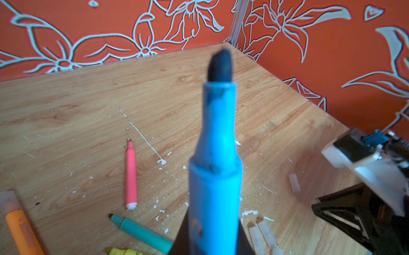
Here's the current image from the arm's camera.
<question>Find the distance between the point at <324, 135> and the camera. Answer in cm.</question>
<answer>43</answer>
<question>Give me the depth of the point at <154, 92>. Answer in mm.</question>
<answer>403</answer>
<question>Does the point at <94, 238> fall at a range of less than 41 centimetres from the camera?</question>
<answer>Yep</answer>
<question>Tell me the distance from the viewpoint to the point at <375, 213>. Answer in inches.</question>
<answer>7</answer>
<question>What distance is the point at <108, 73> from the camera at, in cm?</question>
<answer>41</answer>
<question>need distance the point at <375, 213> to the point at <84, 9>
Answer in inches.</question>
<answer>27</answer>
